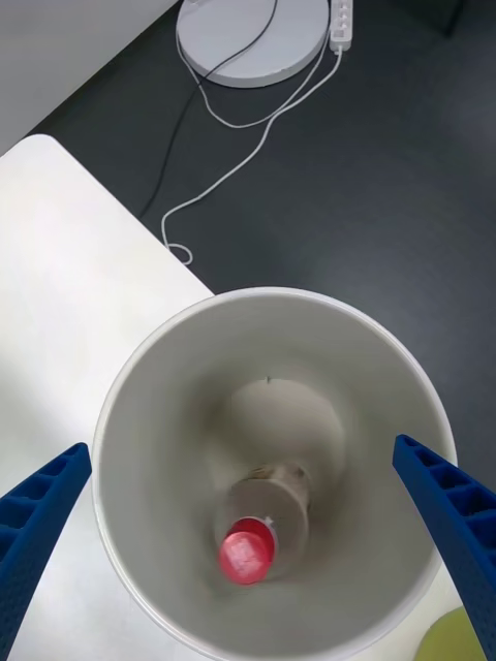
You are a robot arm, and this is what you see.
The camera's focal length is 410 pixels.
Can you tell how far the spot at pixel (133, 521) is from the camera? In cm, please.
26.4 cm
Please tell me the depth of the spot at pixel (455, 407) as seen from the camera. In cm, please.
113.0 cm
Which has the larger depth value, the spot at pixel (255, 446) or the gray bin at (155, 434)?
the spot at pixel (255, 446)
i need the depth for the spot at pixel (69, 182)
In cm, please.
57.6 cm
The spot at pixel (337, 354) — depth? In cm, please.
32.2 cm
the spot at pixel (368, 589) further than 30 cm from cam
(Y/N)
N
How far from the camera would you say the spot at pixel (284, 164) is? In cm, please.
141.0 cm
